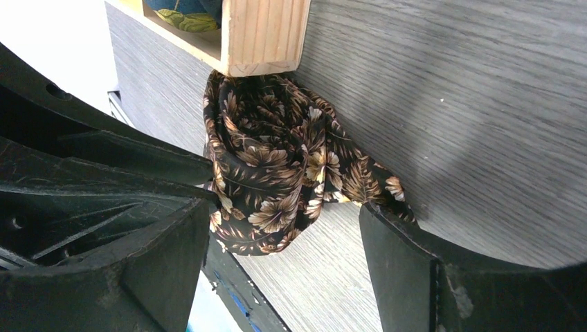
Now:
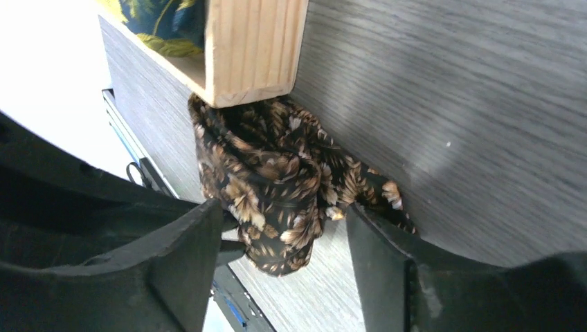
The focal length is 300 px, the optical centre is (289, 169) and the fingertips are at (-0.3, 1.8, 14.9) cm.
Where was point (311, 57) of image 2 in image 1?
[316, 34]
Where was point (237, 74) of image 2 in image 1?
[249, 46]
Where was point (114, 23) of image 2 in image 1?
[132, 13]
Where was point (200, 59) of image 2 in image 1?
[215, 35]
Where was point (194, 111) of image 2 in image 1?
[209, 84]
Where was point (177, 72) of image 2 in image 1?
[193, 48]
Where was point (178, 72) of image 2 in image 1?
[194, 48]
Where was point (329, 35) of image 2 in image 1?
[333, 12]
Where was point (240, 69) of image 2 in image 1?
[252, 41]
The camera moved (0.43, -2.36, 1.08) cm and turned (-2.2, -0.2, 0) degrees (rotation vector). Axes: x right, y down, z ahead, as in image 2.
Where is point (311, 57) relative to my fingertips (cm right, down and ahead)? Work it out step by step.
Same point in image 1: (316, 34)
Lens distortion: small
Corrected for the turn = (316, 34) rotated by (2.2, 0.2, 0) degrees = (318, 20)
Disparity in y = 20 - 57 = -37 px
Pixels from centre = 20 - 169 = -149 px
Depth = (focal length · move down - pixels from centre · move ahead) / disparity = (300 · (-2.36) - (-149) · 1.08) / (-37) = (-708 - (-160.92)) / (-37) = -547.08 / (-37) = 14.8 cm
Right of the camera = (x - centre x) · depth / focal length = (311 - 289) · 14.8 / 300 = 1.1 cm
Down from the camera = (y - centre y) · depth / focal length = (57 - 169) · 14.8 / 300 = -5.5 cm
From the fingertips = (right, down, depth) - fingertips = (1.1, -5.5, 14.8) - (-0.3, 1.8, 14.9) = (1.4, -7.3, -0.1) cm
Would closing now pinch that exact spot? no
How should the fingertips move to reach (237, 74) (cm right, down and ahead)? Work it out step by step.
Same point in image 1: (249, 46)
Lens distortion: small
Corrected for the turn = (249, 46) rotated by (2.2, 0.2, 0) degrees = (249, 32)
Disparity in y = 32 - 74 = -42 px
Pixels from centre = 32 - 169 = -137 px
Depth = (focal length · move down - pixels from centre · move ahead) / disparity = (300 · (-2.36) - (-137) · 1.08) / (-42) = (-708 - (-147.96)) / (-42) = -560.04 / (-42) = 13.3 cm
Right of the camera = (x - centre x) · depth / focal length = (237 - 289) · 13.3 / 300 = -2.3 cm
Down from the camera = (y - centre y) · depth / focal length = (74 - 169) · 13.3 / 300 = -4.2 cm
From the fingertips = (right, down, depth) - fingertips = (-2.3, -4.2, 13.3) - (-0.3, 1.8, 14.9) = (-2.0, -6.0, -1.6) cm
Would closing now pinch that exact spot? no
